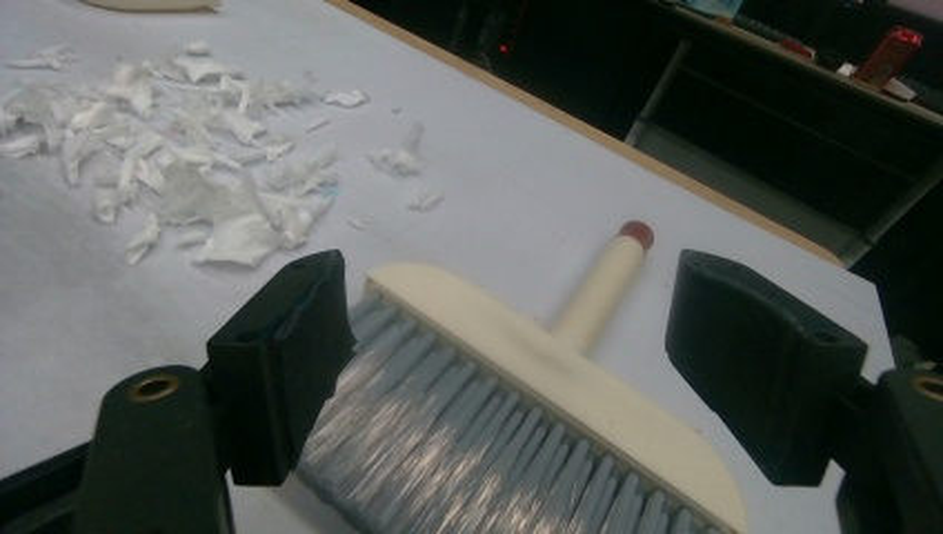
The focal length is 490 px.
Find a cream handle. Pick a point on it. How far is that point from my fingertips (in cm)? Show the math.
Where the fingertips would meet: at (509, 294), depth: about 11.2 cm
Cream handle: at (594, 301), depth: about 25.8 cm
Forward = object depth - fingertip depth = 25.8 - 11.2 = 14.6 cm
Right of the fingertips: about 5.7 cm
Down from the fingertips: about 1.2 cm
Distance = sqrt(forward^2 + right^2 + down^2) = sqrt(14.6^2 + 5.7^2 + 1.2^2) = 15.7 cm
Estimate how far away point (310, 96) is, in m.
0.348
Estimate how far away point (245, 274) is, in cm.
20.4
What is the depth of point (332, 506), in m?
0.141
